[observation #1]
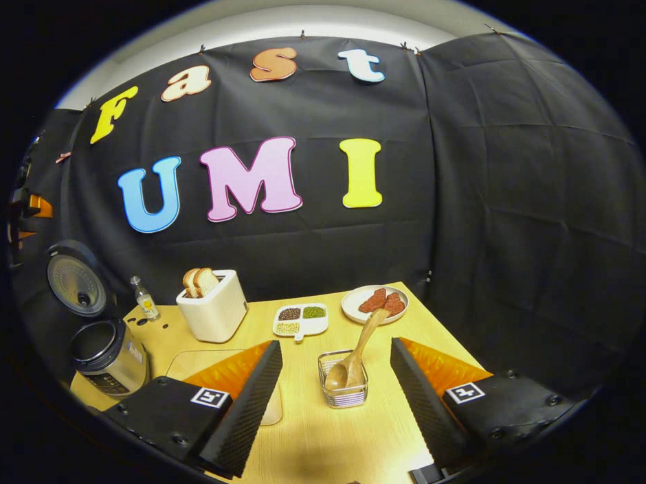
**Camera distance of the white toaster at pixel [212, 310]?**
47.8 cm

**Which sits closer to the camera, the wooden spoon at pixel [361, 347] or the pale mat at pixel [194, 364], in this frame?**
the wooden spoon

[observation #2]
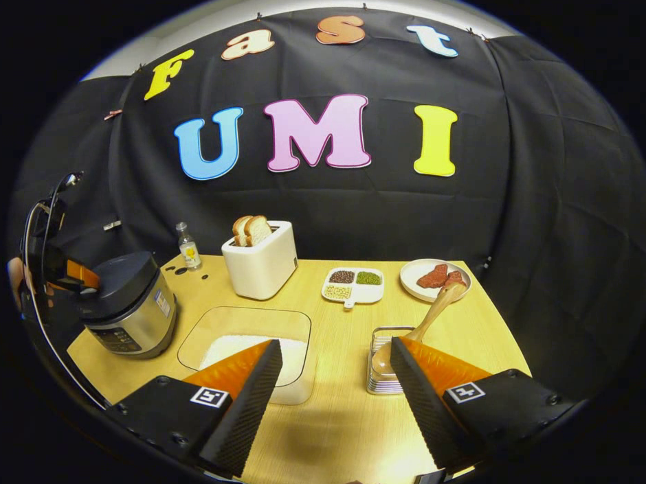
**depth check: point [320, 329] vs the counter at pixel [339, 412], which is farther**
point [320, 329]

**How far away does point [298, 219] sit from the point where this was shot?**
77.9 cm

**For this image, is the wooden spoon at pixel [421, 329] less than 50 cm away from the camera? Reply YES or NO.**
YES

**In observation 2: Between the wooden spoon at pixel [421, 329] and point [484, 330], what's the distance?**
24.4 cm

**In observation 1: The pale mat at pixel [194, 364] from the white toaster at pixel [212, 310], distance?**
17.6 cm

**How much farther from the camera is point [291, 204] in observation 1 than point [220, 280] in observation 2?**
13.4 cm

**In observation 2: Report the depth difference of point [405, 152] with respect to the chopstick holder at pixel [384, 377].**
42.1 cm

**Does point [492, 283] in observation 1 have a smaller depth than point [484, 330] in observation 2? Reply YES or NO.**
NO

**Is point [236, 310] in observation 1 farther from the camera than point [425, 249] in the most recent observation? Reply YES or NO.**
NO

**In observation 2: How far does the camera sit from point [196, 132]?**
65.5 cm

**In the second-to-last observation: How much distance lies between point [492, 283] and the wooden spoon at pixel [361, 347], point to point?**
69.9 cm

